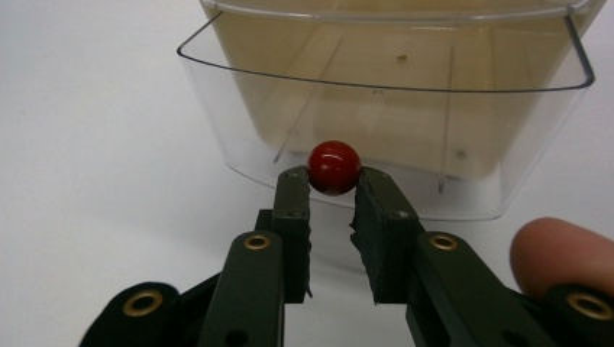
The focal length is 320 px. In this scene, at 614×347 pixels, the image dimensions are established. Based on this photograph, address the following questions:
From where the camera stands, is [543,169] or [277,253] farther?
[543,169]

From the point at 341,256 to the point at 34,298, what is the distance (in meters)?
0.180

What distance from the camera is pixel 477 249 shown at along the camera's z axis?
0.156 m

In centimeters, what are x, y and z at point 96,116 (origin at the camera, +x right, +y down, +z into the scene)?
(-17.6, -4.9, 26.3)

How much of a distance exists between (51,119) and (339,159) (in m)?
0.289

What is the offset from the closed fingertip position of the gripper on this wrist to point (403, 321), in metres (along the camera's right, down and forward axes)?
(0.036, 0.060, 0.032)

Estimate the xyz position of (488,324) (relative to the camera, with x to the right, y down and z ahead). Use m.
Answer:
(0.029, 0.024, 0.049)

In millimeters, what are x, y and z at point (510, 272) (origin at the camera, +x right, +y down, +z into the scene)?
(94, 45, 143)

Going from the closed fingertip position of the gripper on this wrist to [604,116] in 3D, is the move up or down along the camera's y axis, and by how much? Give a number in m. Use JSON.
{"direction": "up", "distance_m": 0.042}

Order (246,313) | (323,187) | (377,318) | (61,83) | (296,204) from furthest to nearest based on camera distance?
1. (61,83)
2. (377,318)
3. (323,187)
4. (296,204)
5. (246,313)

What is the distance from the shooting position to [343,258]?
16.5cm

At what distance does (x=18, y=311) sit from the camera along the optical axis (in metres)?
0.180

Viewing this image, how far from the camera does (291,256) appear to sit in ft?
0.253

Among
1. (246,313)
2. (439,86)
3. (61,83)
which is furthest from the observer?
(61,83)

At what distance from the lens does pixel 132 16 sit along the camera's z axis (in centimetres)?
34.6

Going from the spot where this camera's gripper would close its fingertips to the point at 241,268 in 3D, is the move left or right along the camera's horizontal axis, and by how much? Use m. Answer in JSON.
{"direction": "left", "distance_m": 0.022}

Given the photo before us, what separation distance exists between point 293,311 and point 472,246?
3.76 inches

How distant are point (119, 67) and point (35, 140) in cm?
9.5

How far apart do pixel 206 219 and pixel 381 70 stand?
0.523 feet

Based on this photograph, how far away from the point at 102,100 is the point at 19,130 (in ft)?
0.243

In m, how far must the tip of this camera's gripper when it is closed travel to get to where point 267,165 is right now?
0.093

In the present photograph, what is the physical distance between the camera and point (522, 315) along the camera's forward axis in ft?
0.166

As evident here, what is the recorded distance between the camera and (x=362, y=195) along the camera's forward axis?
96 mm

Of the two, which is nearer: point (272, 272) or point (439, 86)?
point (272, 272)

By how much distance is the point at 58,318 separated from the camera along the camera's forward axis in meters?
0.173

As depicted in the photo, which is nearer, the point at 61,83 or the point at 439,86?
the point at 439,86

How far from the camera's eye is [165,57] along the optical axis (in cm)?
29.1
